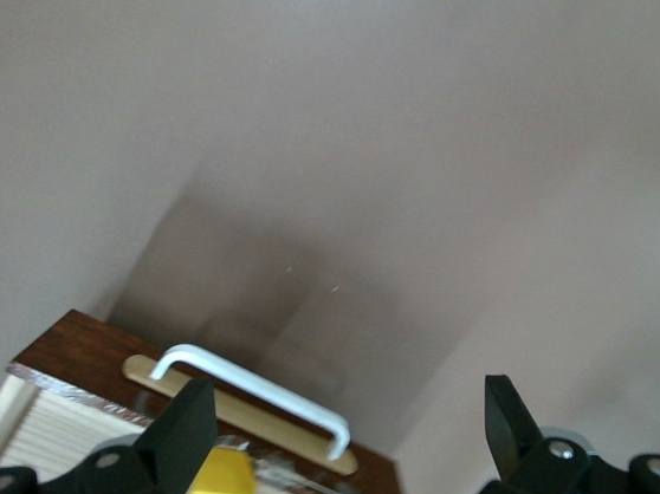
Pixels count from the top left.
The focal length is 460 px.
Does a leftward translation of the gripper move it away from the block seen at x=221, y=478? No.
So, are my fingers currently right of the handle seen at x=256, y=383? Yes.
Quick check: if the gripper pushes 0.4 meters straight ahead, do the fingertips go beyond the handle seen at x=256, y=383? Yes.
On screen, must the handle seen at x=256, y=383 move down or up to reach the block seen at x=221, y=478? down
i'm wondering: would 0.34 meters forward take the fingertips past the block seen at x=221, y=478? Yes.
